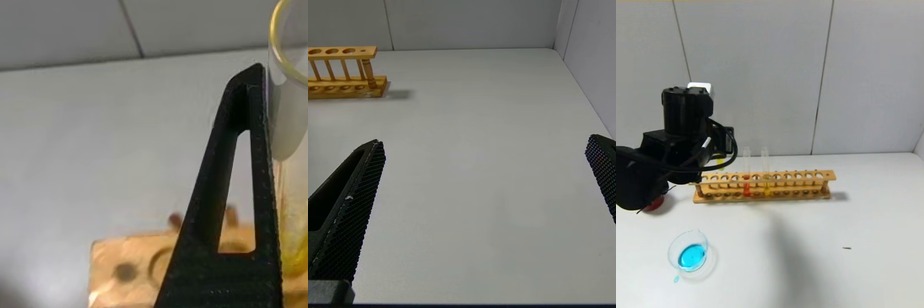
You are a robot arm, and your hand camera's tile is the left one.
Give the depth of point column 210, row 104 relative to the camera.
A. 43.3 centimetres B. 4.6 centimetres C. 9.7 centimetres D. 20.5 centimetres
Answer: A
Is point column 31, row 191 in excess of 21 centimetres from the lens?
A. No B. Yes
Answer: B
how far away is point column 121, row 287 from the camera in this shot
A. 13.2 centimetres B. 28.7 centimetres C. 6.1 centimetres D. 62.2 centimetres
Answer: B
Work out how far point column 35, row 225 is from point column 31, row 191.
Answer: 2.9 centimetres
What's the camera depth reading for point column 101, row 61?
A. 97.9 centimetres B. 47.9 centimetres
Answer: B
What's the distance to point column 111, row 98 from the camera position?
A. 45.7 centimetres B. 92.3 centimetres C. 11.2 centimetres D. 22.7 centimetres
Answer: A
